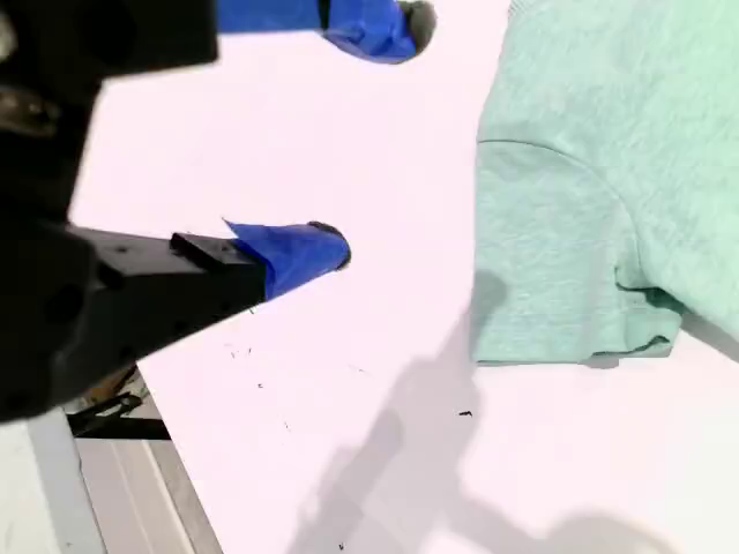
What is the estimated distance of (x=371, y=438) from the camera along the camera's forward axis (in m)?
0.181

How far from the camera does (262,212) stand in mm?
236

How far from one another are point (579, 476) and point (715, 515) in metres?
0.032

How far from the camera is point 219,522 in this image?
0.225 m

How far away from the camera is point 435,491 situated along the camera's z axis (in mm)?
161

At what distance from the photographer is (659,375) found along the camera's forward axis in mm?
126

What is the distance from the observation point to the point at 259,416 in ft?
0.718

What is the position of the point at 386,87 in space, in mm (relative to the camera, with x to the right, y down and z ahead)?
(6, -86, 198)

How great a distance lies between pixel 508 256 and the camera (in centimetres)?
15.0

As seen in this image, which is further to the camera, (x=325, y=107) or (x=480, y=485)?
(x=325, y=107)

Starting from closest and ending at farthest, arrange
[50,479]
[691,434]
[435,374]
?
[691,434] < [435,374] < [50,479]

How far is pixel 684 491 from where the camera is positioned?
119 millimetres

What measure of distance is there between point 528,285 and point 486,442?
0.179ft

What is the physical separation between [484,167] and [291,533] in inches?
6.79

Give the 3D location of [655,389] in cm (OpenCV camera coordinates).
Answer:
(7.9, 3.0, 12.6)

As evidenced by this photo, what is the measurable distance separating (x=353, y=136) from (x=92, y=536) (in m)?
0.308

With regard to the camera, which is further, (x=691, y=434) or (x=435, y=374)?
(x=435, y=374)

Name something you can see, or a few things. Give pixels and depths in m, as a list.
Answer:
- sleeve [547, 248]: 0.142 m
